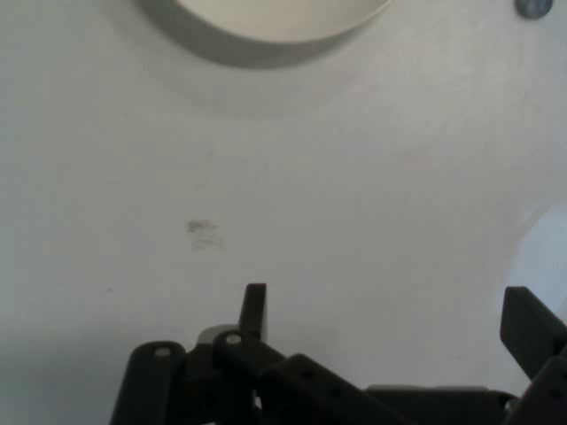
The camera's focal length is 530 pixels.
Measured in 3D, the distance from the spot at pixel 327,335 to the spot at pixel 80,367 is 0.15 meters.
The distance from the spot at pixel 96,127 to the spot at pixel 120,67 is 0.04 meters.
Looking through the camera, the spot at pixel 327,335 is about 0.33 meters away.
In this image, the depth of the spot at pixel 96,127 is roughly 0.32 meters.
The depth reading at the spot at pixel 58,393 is 0.32 meters.
